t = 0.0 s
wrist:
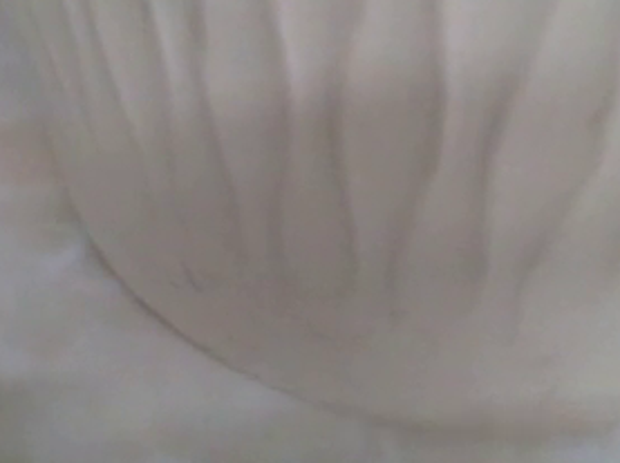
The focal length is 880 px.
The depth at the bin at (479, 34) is 9.7 centimetres.
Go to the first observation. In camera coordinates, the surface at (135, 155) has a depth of 14.6 centimetres.
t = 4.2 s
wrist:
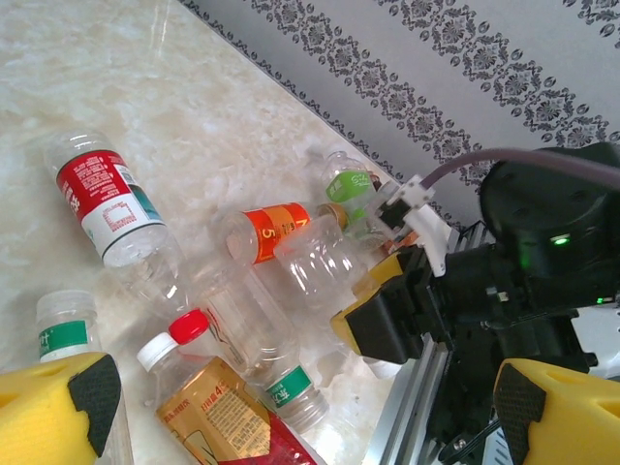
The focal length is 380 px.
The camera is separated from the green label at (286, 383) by 32.9 centimetres.
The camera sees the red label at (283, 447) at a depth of 28.1 centimetres.
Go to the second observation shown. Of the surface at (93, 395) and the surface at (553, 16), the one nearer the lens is the surface at (93, 395).
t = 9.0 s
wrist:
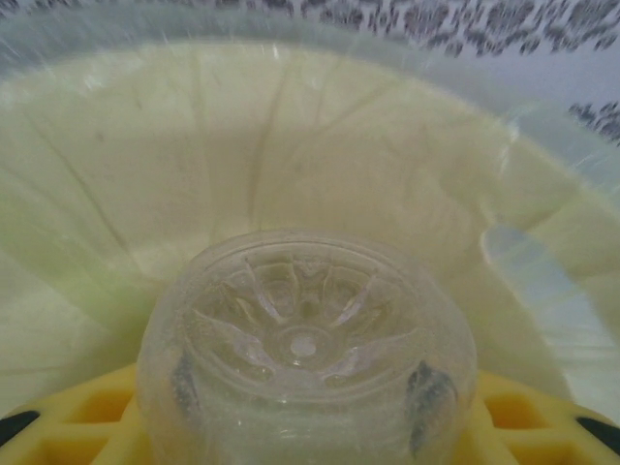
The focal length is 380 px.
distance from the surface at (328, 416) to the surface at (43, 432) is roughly 4.4 centimetres
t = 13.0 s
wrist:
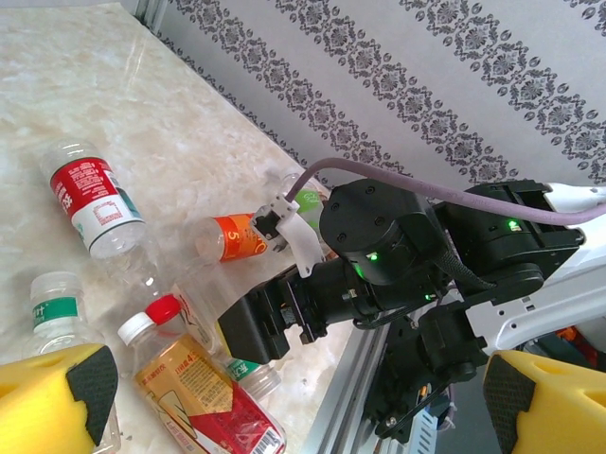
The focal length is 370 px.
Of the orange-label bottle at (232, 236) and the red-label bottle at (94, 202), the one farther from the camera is the orange-label bottle.
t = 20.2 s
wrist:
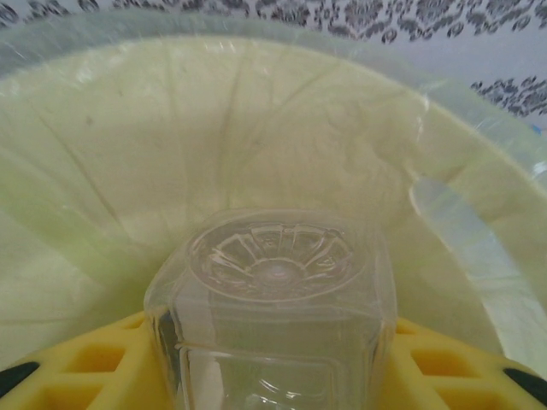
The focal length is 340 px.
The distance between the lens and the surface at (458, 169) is 11.7 centimetres.
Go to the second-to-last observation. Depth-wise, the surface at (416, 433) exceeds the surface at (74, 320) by 18.4 centimetres.
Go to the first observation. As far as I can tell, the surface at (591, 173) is 11.2 centimetres from the camera.
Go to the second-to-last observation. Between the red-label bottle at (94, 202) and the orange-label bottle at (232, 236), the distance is 15.1 centimetres.
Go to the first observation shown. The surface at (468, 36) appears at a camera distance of 9.8 centimetres.
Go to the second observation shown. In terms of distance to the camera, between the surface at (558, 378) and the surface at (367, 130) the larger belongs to the surface at (367, 130).
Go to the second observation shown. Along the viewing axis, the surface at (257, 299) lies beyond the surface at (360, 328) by 11.0 centimetres.
